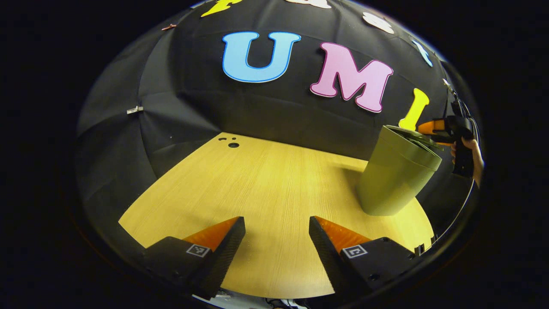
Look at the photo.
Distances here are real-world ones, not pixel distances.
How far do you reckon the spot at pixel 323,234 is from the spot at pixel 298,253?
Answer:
217 mm
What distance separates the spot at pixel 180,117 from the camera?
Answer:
603 mm
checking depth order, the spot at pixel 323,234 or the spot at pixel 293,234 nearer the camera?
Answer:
the spot at pixel 323,234
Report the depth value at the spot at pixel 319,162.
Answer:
644 mm
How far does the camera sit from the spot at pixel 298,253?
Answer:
244 mm
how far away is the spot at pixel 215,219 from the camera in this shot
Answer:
296 mm
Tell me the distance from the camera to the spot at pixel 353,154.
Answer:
668 mm
